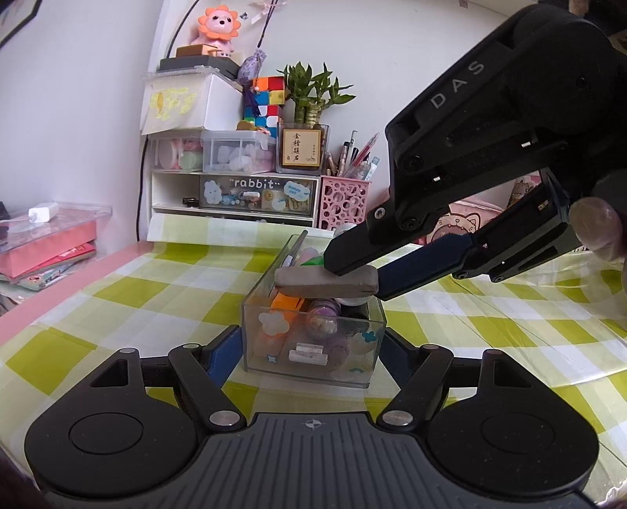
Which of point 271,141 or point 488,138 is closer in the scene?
point 488,138

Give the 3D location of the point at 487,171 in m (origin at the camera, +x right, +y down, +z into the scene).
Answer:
(0.054, -0.029, 0.075)

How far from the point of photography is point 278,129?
401mm

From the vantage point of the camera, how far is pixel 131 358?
0.081 meters

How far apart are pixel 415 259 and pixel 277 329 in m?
0.078

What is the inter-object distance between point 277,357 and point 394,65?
50.0cm

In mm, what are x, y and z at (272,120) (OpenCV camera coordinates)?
(-60, -219, 406)

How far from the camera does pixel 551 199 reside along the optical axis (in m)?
0.093

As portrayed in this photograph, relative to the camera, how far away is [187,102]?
27.3cm

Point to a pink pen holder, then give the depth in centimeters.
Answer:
(345, 200), 43.0 centimeters

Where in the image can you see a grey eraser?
[325, 280]

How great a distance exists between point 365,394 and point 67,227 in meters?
0.554

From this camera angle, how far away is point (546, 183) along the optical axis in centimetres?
8.9

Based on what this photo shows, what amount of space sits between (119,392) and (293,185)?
30.7 centimetres

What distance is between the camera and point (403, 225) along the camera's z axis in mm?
101

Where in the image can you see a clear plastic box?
[314,341]

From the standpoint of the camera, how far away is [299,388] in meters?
0.147

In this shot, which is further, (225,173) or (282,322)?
(225,173)

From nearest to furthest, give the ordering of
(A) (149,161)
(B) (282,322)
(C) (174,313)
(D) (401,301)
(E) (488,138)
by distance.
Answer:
1. (E) (488,138)
2. (B) (282,322)
3. (C) (174,313)
4. (D) (401,301)
5. (A) (149,161)

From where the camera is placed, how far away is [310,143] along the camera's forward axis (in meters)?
0.402
